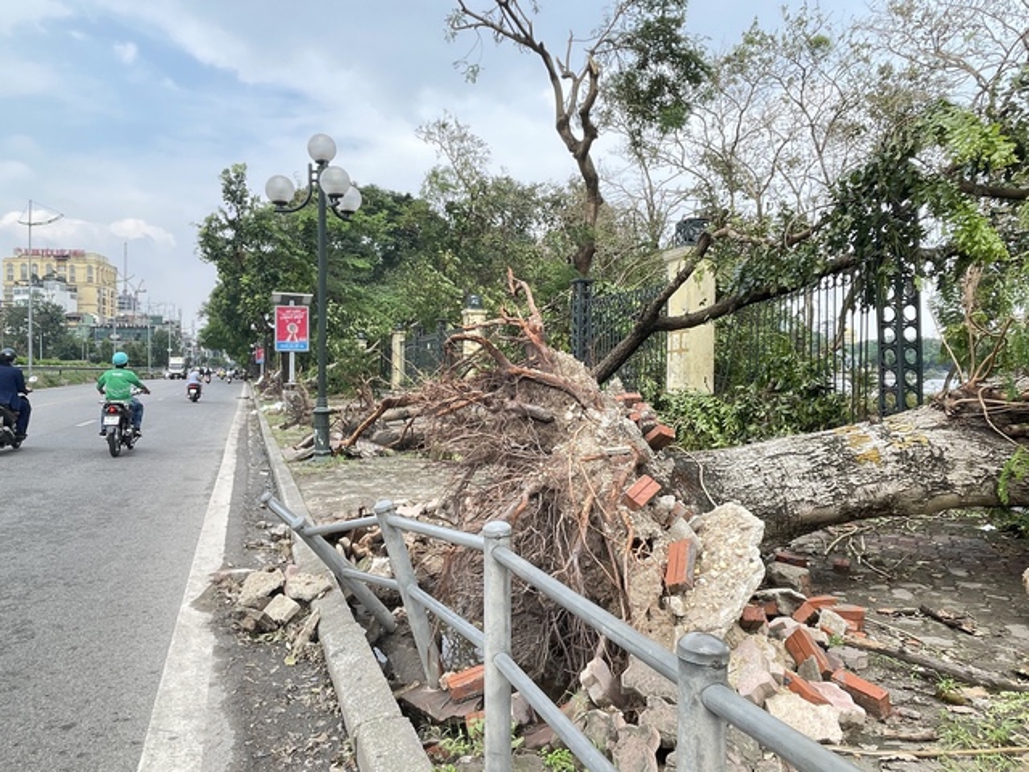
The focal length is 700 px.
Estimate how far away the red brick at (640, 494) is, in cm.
339.5
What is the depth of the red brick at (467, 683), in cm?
293.0
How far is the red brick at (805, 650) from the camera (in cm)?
309.4
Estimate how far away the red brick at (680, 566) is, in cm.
318.0
